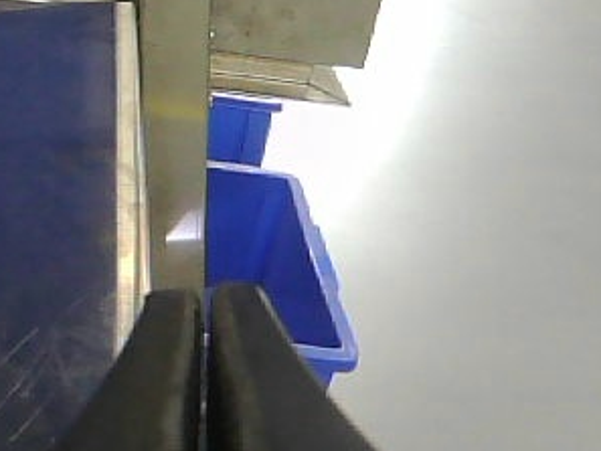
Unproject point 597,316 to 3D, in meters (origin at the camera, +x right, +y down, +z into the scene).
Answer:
(0.473, 0.141, 1.704)

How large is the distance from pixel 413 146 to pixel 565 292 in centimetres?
50.9

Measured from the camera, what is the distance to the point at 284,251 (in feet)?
4.153

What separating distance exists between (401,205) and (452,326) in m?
0.353

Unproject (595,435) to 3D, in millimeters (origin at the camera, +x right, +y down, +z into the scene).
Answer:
(401, 284, 1476)

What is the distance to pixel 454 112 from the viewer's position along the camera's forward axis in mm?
2273

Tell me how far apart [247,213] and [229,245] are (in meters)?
0.079

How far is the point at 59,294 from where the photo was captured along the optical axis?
0.378 meters

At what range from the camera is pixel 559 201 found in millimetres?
1995

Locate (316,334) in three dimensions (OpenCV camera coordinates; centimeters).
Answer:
(1.7, 12.1, 115.2)

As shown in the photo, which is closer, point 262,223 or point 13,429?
point 13,429

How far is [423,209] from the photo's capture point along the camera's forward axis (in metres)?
1.932

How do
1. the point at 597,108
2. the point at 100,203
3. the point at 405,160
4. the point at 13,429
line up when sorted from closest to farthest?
the point at 13,429 < the point at 100,203 < the point at 405,160 < the point at 597,108

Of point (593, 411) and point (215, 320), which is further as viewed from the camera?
point (593, 411)

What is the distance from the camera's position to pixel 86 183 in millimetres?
445

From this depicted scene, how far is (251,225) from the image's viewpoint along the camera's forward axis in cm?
129.3

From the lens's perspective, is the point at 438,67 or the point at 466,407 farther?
the point at 438,67

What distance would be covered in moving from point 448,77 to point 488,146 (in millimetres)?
329

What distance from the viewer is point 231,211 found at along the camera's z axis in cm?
131.1

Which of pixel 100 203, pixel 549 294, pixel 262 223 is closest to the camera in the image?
pixel 100 203

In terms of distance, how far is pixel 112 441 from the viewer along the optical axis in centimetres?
8.3

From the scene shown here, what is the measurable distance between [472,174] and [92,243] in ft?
5.587

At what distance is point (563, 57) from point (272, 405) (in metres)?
2.598
